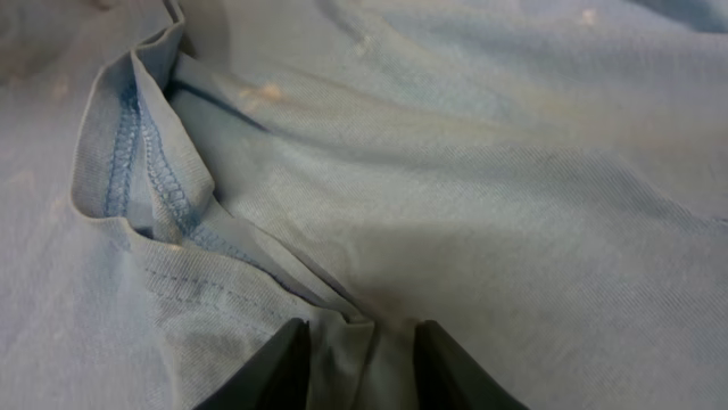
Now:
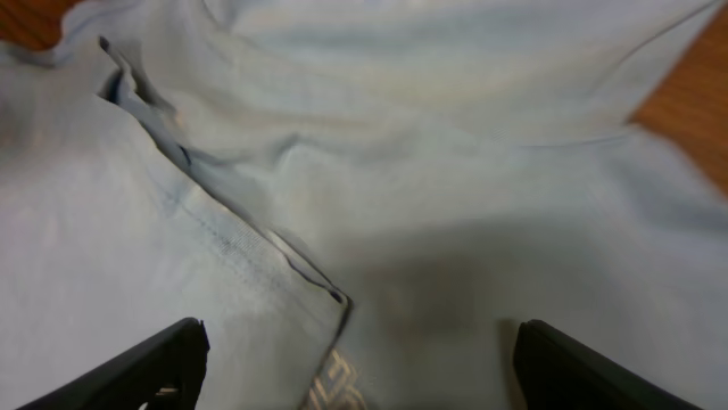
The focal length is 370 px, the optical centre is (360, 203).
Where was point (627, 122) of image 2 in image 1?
out of view
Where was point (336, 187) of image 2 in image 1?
[478, 213]
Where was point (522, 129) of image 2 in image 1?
[706, 191]
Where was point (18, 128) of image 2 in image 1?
[66, 59]
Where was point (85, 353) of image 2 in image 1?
[130, 358]
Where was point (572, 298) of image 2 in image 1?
out of view
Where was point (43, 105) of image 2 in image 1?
[101, 39]
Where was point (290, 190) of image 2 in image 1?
[420, 206]
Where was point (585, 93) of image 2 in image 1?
out of view
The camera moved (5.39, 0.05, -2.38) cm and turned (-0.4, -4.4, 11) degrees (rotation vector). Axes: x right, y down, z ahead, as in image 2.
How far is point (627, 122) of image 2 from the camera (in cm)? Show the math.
In image 1: out of view, so can't triangulate
Depth by eye ≈ 11.7 cm
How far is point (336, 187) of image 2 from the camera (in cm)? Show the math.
In image 1: (478, 213)
Lens distortion: small
Without the rotation = (478, 213) rotated by (0.4, 4.4, -11) degrees = (509, 185)
Shift in x = 509 - 336 = 173 px
Pixels from centre = 509 - 360 = 149 px
Depth = (focal length * move right - pixels from centre * move ahead) / shift = (370 * 5.39 - 149 * (-2.38)) / 173 = (1994.3 - (-354.62)) / 173 = 2348.92 / 173 = 13.6 cm
